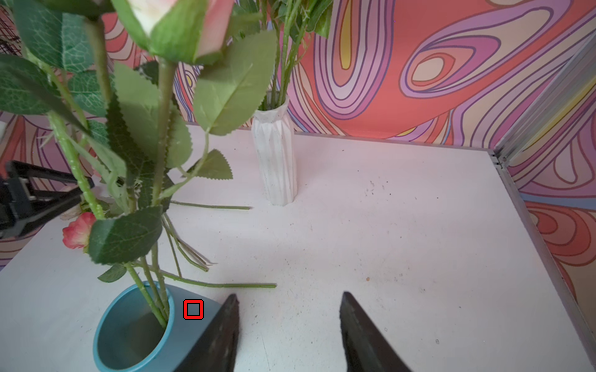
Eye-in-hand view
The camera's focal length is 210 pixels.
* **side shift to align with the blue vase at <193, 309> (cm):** left: 10.5
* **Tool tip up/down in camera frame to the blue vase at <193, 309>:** down
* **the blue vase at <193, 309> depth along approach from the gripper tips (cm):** 8.5
